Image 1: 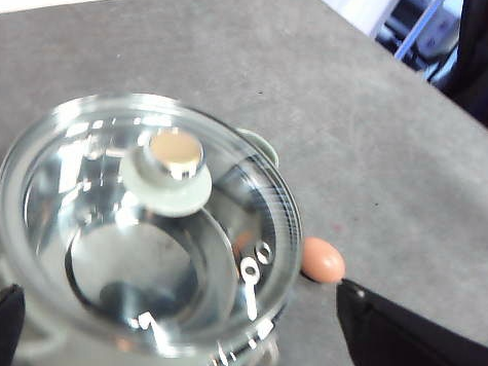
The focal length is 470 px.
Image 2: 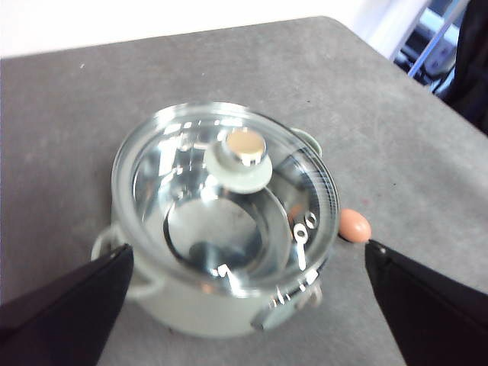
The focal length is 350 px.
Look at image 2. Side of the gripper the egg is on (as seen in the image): right
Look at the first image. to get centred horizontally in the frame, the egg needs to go left.
